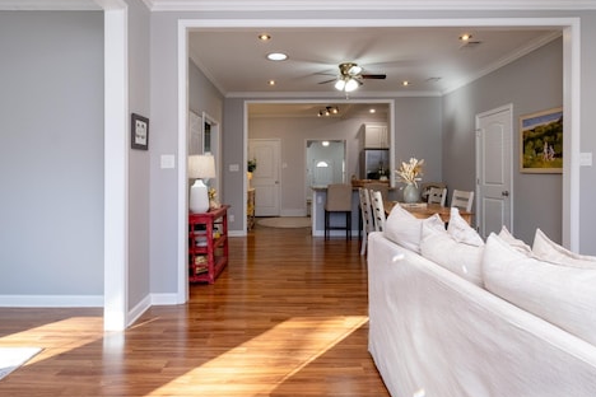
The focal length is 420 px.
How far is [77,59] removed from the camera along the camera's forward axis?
354 cm

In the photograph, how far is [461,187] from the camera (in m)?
6.54

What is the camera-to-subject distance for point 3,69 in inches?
140

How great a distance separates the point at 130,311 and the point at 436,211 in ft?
9.76

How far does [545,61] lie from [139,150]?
4194mm

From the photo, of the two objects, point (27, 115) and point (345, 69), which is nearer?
point (27, 115)

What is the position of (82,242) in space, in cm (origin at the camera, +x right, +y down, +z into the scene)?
(-174, 36, 354)

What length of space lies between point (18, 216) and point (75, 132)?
83 centimetres

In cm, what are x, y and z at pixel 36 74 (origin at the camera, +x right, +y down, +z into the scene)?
(-209, -100, 355)

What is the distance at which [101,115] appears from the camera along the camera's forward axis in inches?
139

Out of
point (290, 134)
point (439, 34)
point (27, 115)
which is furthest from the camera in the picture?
point (290, 134)

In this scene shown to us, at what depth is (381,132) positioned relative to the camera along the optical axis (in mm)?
9431

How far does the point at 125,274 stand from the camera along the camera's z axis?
10.0ft

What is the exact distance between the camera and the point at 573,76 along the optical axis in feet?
11.3

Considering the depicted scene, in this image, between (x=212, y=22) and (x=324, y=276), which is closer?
(x=212, y=22)

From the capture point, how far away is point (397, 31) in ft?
12.1

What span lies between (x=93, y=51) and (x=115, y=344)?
2.30 meters

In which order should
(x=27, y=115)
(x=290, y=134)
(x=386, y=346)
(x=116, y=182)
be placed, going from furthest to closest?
(x=290, y=134) > (x=27, y=115) > (x=116, y=182) > (x=386, y=346)

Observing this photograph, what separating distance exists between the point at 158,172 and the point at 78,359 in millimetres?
1581

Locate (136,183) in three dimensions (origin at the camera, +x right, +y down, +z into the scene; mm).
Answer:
(-1217, -109, 3295)

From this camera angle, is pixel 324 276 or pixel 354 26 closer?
pixel 354 26

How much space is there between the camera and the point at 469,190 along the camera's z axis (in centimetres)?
624

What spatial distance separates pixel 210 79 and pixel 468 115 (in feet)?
12.9
